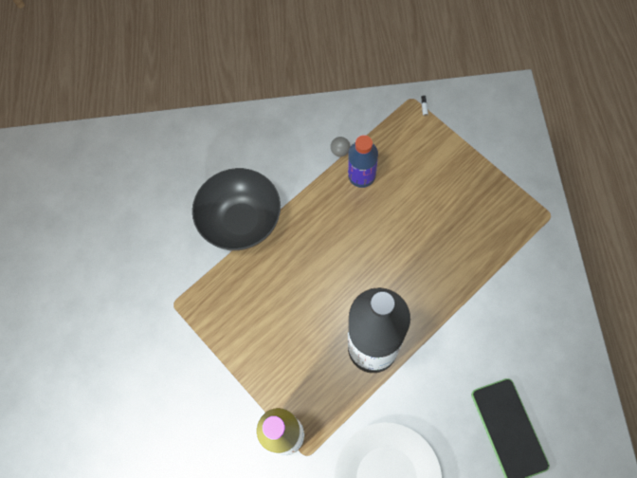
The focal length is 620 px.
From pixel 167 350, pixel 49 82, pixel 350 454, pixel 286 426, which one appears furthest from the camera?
pixel 49 82

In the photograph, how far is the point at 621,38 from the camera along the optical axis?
2113 mm

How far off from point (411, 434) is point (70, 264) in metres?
0.700

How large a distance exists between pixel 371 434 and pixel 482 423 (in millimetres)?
189

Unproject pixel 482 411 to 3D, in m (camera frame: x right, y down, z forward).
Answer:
(0.275, 0.290, 1.050)

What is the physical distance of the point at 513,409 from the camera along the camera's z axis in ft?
3.441

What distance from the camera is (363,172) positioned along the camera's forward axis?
114.9 cm

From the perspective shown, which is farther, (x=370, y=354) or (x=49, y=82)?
(x=49, y=82)

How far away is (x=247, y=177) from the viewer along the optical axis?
1.189 m

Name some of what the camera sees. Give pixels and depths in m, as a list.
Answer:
- bowl (236, 209): 1.203 m
- phone (510, 430): 1.037 m
- bottle (362, 162): 1.123 m

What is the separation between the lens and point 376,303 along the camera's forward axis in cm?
81.1

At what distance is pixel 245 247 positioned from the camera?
45.27 inches

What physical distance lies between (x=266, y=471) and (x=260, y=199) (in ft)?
1.614

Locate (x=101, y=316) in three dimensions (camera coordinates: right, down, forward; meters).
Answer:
(-0.398, 0.142, 1.143)

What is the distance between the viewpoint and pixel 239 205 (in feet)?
3.955

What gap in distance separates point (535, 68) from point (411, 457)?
1517 millimetres

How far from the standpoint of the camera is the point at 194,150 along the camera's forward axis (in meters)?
1.257

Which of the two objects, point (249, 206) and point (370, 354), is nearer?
point (370, 354)
